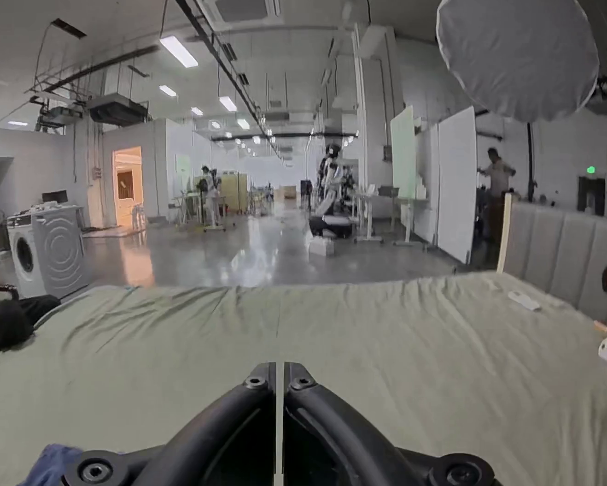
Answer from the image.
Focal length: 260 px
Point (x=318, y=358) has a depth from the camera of 22.4 in.
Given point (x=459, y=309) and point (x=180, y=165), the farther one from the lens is point (x=180, y=165).
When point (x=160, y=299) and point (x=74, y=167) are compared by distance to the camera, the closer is point (x=160, y=299).
